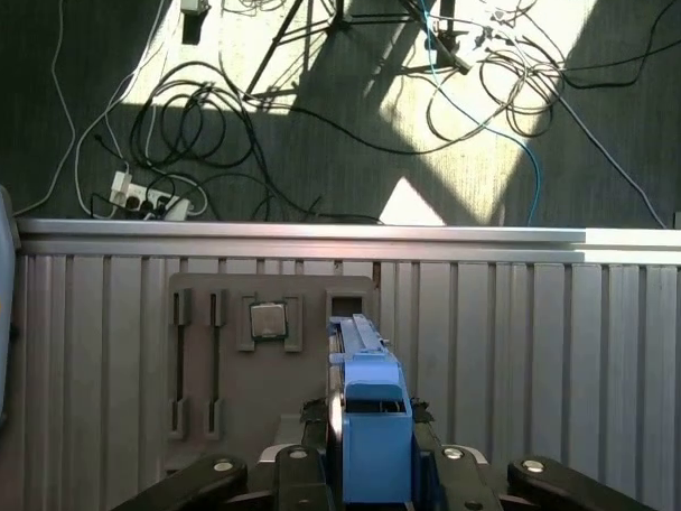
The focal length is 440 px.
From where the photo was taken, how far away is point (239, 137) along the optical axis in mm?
1291

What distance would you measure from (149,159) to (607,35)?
139.7 centimetres

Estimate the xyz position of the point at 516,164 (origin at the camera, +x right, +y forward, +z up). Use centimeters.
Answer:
(51.6, 130.1, 26.7)

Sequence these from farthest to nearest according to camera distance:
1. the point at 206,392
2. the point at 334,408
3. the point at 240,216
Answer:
the point at 240,216, the point at 206,392, the point at 334,408

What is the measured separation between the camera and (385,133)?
1.296 m

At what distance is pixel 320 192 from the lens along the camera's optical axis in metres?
1.288

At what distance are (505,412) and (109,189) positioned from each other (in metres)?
1.241

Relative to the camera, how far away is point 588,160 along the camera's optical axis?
1.304 meters

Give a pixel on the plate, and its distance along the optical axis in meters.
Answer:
(202, 300), 0.437 meters

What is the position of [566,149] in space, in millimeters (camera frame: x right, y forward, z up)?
(662, 1302, 311)

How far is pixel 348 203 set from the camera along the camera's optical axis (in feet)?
4.227

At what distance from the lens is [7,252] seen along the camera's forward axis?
0.417m

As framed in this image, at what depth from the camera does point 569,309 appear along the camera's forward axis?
0.461m

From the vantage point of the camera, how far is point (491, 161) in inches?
51.19

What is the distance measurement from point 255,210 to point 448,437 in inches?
37.73

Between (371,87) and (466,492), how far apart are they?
132.0cm

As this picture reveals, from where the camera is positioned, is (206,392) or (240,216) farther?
(240,216)

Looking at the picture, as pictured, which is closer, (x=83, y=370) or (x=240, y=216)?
(x=83, y=370)
